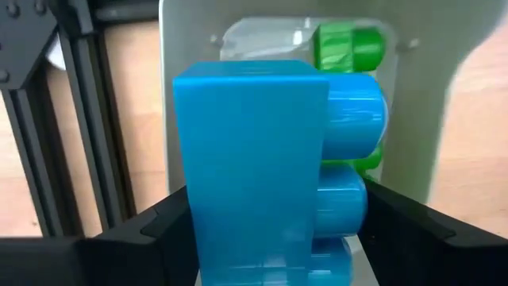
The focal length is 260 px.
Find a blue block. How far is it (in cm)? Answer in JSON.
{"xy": [251, 103], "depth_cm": 6.5}
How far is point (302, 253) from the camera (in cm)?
8.4
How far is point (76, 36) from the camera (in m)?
0.174
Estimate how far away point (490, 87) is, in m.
0.179
